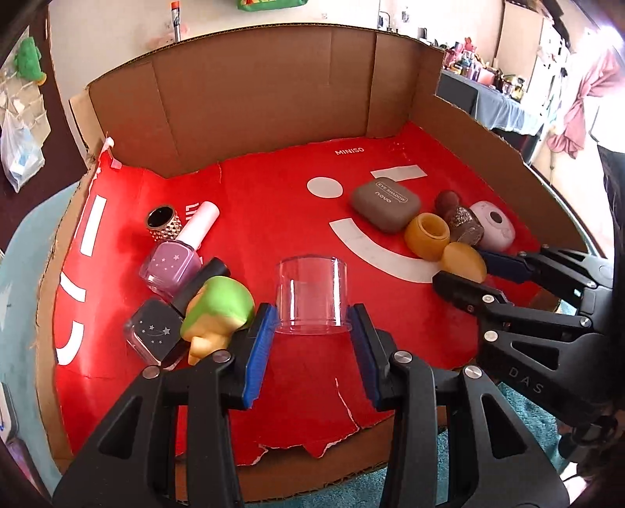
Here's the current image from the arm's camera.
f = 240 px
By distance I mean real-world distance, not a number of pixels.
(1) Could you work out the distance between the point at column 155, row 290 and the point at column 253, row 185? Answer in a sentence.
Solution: I get 4.9 inches.
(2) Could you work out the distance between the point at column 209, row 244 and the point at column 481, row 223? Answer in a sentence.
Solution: I get 8.5 inches.
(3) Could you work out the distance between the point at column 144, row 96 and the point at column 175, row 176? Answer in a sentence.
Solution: I get 3.7 inches.
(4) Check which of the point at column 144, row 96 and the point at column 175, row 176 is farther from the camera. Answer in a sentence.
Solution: That would be the point at column 175, row 176.
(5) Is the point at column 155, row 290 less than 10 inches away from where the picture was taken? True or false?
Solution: True.
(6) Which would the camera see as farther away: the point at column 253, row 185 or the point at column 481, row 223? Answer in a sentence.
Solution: The point at column 253, row 185 is farther.
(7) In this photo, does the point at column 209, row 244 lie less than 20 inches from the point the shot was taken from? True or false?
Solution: True.
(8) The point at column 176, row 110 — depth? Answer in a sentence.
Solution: It's roughly 6.6 inches from the lens.
